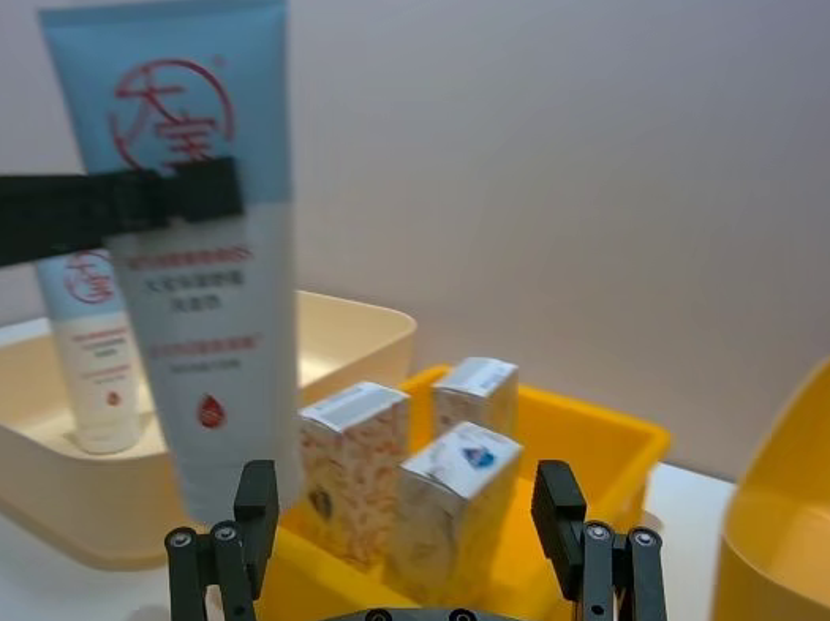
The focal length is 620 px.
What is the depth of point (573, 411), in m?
0.425
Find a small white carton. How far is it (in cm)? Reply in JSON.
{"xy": [456, 487], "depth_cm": 27.1}
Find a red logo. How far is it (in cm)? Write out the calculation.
Pixel: (171, 116)
Edges: (110, 125), (227, 99)
Size in pixels = √((227 - 110)² + (125 - 99)²) = 120 px
Physical size ≈ 3.7 cm
Depth = focal length · physical size / size in pixels = 620 · 3.7 / 120 = 19.1 cm
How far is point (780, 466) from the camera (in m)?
0.359
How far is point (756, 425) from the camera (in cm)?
45.5
